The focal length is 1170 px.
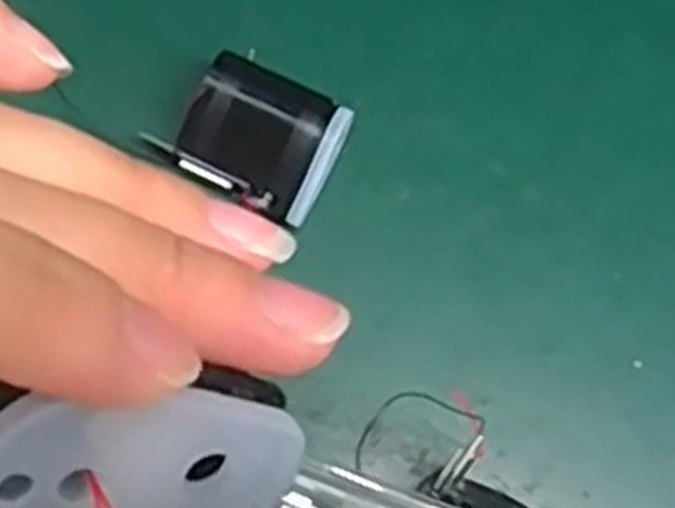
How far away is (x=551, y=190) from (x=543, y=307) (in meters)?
0.035

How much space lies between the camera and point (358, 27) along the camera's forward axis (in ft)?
1.144

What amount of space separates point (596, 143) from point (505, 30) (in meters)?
0.044

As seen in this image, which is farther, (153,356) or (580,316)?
(580,316)

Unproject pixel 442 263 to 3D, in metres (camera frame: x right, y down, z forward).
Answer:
(0.030, 0.003, 0.330)

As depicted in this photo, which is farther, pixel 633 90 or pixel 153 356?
pixel 633 90

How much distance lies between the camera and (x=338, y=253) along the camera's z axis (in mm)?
330

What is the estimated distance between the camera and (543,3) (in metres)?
0.348

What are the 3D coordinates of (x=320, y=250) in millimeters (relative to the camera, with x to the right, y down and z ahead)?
(-5, -1, 330)

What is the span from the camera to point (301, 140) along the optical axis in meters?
0.317

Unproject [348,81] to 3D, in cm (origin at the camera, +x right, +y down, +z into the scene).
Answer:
(0.3, -5.1, 34.5)

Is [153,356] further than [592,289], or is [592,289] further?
[592,289]

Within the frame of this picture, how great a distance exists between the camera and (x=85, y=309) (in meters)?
0.108

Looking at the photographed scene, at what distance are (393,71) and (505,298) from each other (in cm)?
7.6

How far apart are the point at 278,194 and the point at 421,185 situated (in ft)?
0.144

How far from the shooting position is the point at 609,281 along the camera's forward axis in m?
0.328

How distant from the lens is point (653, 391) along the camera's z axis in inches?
12.63

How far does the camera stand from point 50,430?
11.7 cm

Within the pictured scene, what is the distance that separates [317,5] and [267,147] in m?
0.057

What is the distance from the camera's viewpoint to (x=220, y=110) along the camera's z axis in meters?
0.318
